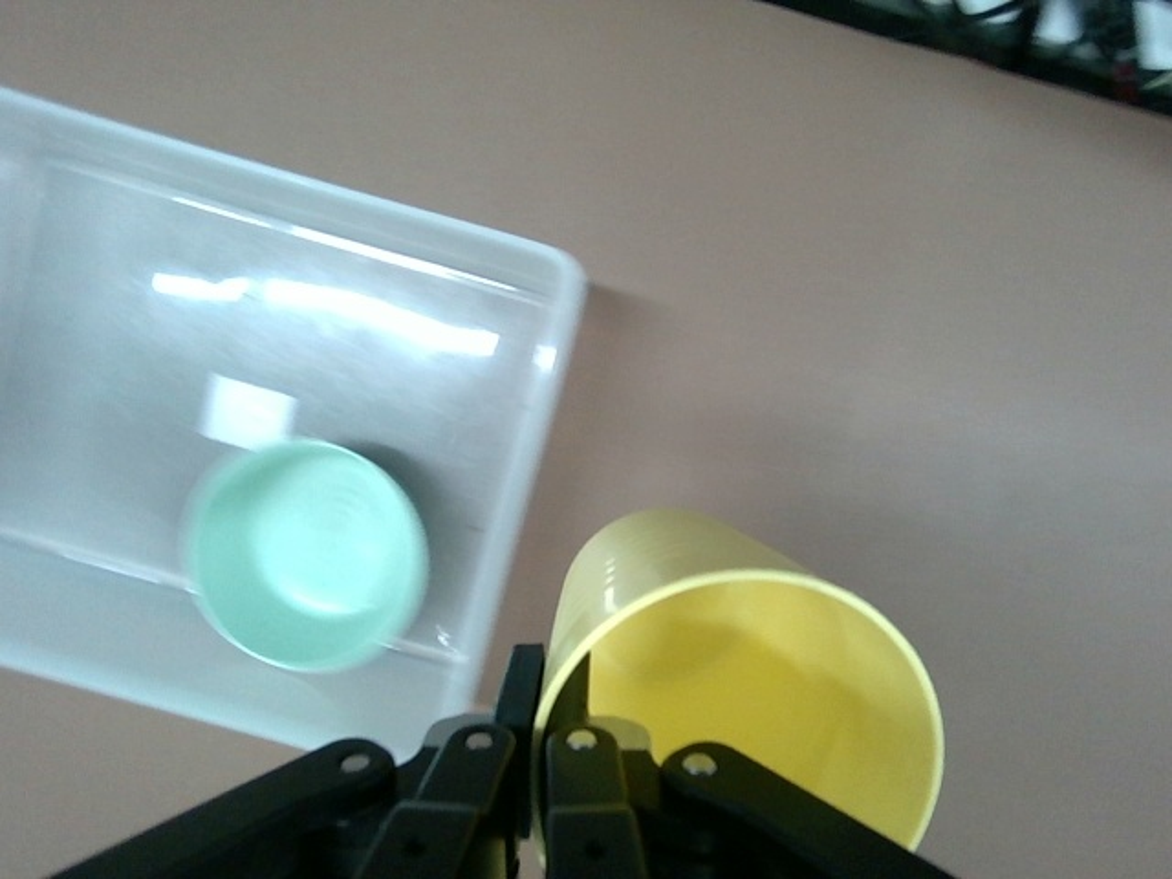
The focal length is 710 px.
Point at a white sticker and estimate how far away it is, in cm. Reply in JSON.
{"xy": [246, 416], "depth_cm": 39.3}
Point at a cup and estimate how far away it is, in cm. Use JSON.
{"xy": [303, 539], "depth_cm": 40.2}
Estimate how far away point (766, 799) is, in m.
0.101
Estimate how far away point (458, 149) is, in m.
0.379
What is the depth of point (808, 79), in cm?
37.6
